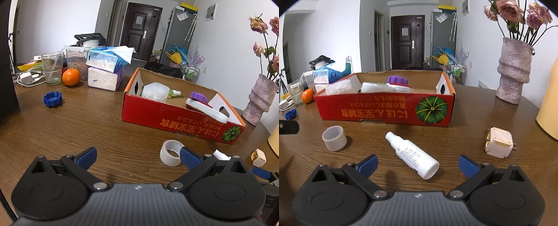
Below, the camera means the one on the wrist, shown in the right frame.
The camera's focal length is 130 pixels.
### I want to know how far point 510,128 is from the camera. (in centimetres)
Maybe 26.1 centimetres.

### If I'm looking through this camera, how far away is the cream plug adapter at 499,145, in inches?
Somewhere near 7.0 inches.

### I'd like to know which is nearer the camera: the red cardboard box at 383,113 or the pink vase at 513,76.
The red cardboard box, it seems.

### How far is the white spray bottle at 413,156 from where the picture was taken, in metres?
Roughly 0.161 metres.

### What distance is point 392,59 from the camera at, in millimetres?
Looks like 4204 millimetres.

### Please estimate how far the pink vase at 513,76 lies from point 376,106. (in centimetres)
Just about 43.4 centimetres.

